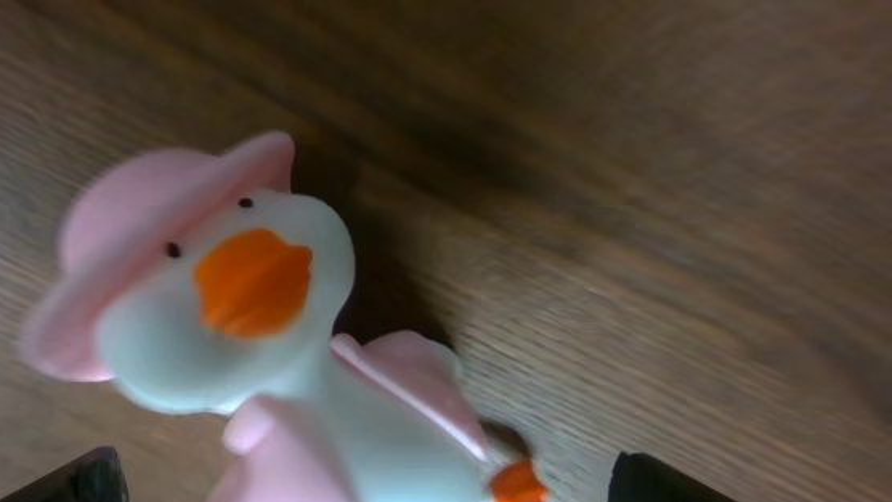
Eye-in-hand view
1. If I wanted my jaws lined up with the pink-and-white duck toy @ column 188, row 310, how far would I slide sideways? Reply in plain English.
The sideways correction needed to align the end effector with the pink-and-white duck toy @ column 188, row 310 is 1.2 in left.
